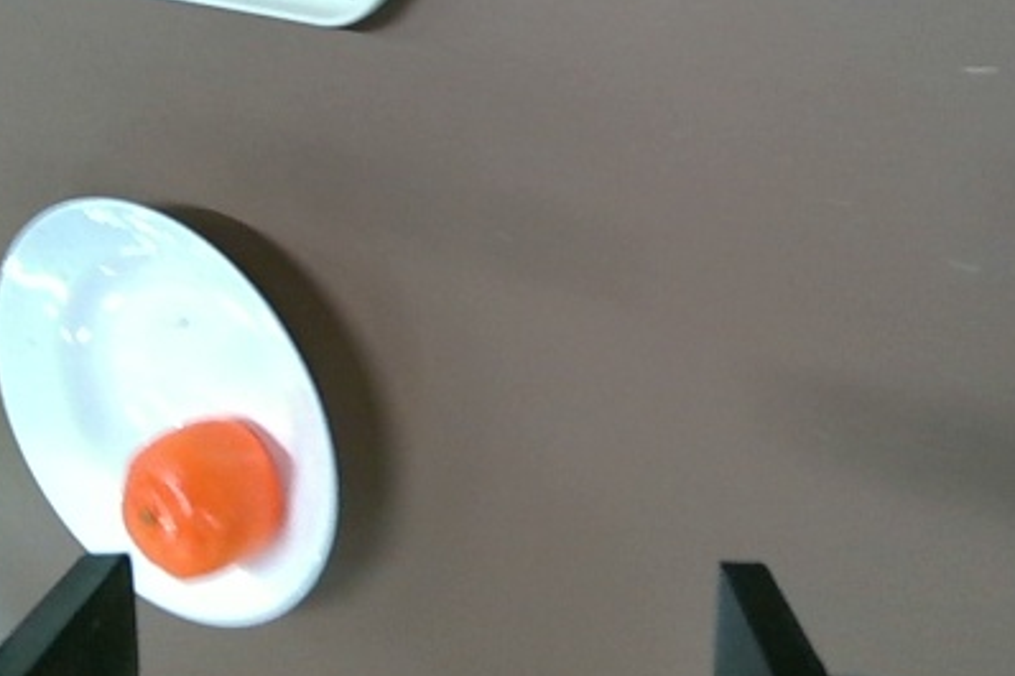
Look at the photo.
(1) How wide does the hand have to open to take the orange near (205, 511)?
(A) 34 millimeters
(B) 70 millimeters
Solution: (B)
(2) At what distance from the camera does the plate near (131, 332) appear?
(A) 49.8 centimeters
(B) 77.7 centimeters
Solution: (A)
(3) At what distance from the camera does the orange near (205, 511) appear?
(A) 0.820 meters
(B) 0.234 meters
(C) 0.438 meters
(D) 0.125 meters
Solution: (C)
